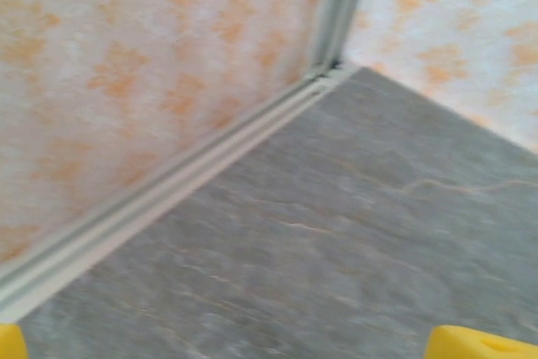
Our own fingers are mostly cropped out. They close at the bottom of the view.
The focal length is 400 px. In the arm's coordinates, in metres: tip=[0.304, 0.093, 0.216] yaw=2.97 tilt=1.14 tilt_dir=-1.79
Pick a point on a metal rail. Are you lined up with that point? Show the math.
Metal rail: pixel (153, 190)
Going straight down, the gripper lands: below the picture
Gap right in the picture ≈ -0.050 m
Gap up in the picture ≈ 0.227 m
Picture right, in the arm's axes = (cos(yaw), sin(yaw)) = (cos(2.97), sin(2.97)) = (-0.985, 0.171)
Picture up, in the arm's axes = (-sin(yaw), cos(yaw)) = (-0.171, -0.985)
Move = gap right * picture right + gap up * picture up = -0.050 * (-0.985, 0.171) + 0.227 * (-0.171, -0.985) = (0.010, -0.232) m
Goal = tip + move = (0.304, 0.093) + (0.010, -0.232) = (0.314, -0.139) m
Length of the move = sqrt(0.010^2 + (-0.232)^2) = 0.232 m
Lined up (within 0.02 m)? 0.232 >= 0.02, so no
